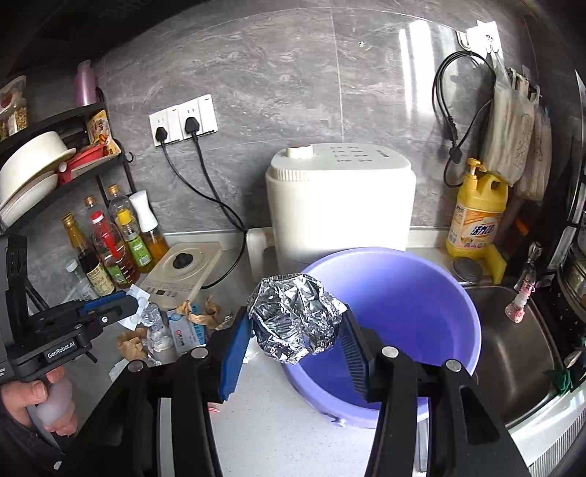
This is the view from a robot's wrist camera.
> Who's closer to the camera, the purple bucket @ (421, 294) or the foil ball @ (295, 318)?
Should be the foil ball.
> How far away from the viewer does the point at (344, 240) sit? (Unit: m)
The depth is 0.263 m.
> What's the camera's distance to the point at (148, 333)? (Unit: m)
Roughly 0.333 m.
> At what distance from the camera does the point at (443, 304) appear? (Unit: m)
The point at (443, 304) sits about 0.202 m away.
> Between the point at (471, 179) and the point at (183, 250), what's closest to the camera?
Looks like the point at (471, 179).
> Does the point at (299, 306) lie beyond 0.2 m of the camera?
no
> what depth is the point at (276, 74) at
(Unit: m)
Close to 0.356 m.
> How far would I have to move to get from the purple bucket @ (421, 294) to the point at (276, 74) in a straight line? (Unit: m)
Close to 0.446 m.
